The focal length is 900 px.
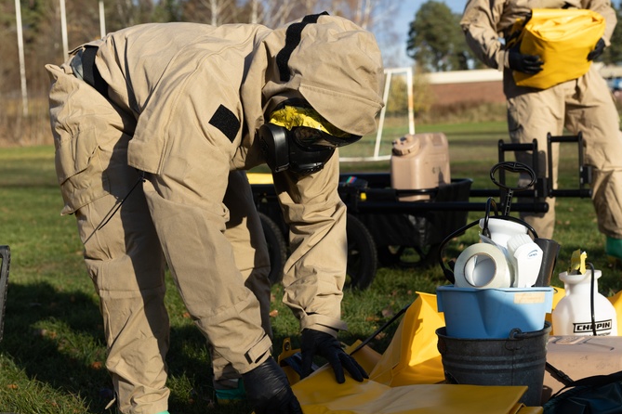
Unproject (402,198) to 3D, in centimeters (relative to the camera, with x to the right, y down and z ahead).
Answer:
(65, -6, 638)

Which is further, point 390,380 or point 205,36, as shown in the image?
point 390,380

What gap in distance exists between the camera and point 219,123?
305 centimetres

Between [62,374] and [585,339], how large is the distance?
2.58 m

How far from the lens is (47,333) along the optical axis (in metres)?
5.52

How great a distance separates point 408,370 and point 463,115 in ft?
193

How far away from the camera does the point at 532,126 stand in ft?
21.1

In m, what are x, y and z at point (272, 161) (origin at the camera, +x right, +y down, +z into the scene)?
(-0.13, -0.15, 3.06)

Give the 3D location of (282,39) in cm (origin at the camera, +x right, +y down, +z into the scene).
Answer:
(-10, -58, 313)

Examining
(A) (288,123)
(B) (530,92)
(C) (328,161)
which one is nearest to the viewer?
(A) (288,123)

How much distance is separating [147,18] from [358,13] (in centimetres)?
1010

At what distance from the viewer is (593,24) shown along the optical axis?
634cm

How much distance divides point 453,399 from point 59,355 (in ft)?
9.15

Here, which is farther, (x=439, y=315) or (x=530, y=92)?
(x=530, y=92)

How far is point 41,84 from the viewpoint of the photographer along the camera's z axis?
159ft

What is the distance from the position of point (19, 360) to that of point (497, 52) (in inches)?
152

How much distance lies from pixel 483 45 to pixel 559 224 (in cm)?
334

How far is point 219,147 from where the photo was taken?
3.07m

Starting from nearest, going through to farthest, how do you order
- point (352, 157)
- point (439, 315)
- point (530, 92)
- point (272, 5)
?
1. point (439, 315)
2. point (530, 92)
3. point (352, 157)
4. point (272, 5)

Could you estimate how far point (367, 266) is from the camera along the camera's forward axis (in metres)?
6.19

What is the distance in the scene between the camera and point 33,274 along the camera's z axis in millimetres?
7950

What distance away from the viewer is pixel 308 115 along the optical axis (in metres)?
2.96

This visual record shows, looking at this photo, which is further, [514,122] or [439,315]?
[514,122]
